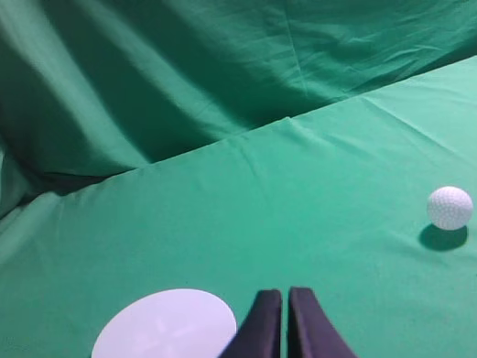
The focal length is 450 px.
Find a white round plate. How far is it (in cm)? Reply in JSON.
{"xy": [165, 339], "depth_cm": 38.3}
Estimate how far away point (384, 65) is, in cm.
81.0
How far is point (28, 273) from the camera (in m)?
0.537
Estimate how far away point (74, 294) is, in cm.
48.1
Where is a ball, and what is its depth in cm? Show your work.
Location: (449, 206)
Opposite edges: (450, 187), (450, 230)
Apparent size = 230 - 187 = 43 px
True size: about 3.9 cm
Distance from the camera = focal length * true size / apparent size = 450 * 3.9 / 43 = 40.8 cm
